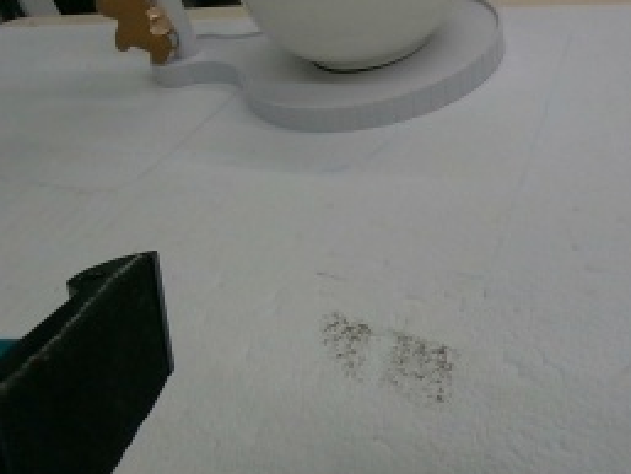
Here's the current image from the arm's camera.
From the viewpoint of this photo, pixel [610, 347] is 15.9 centimetres away.
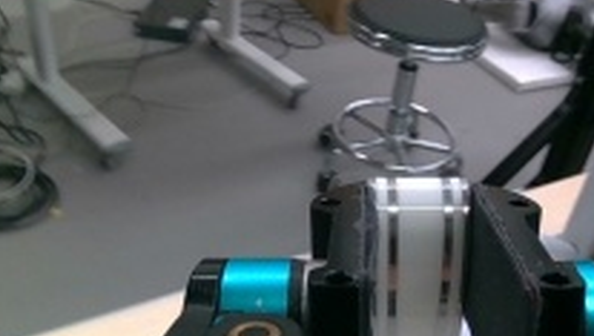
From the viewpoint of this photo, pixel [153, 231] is 140.2 centimetres away.
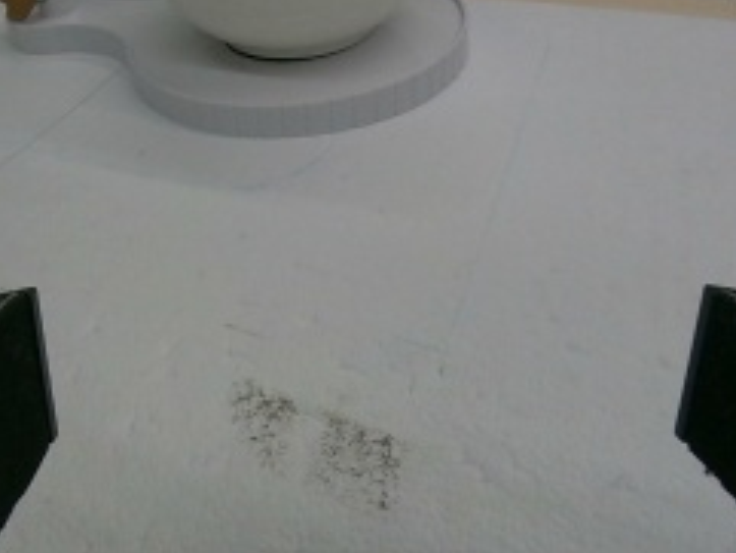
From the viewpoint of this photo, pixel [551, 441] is 17.6 centimetres away.
